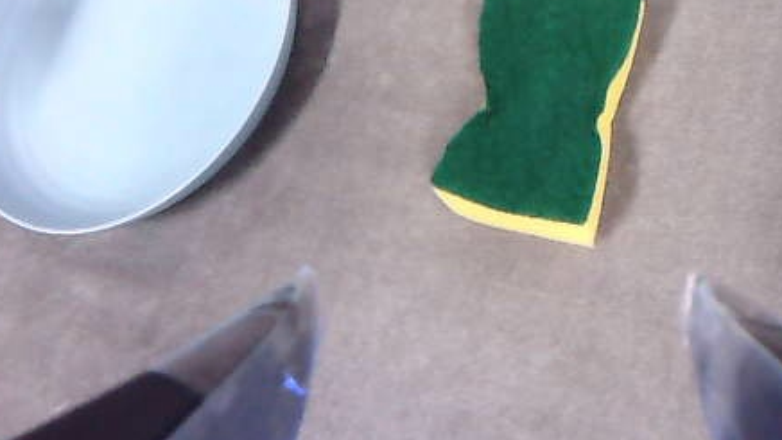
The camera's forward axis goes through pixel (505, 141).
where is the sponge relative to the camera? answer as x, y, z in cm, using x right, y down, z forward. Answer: [0.6, 1.1, 31.1]
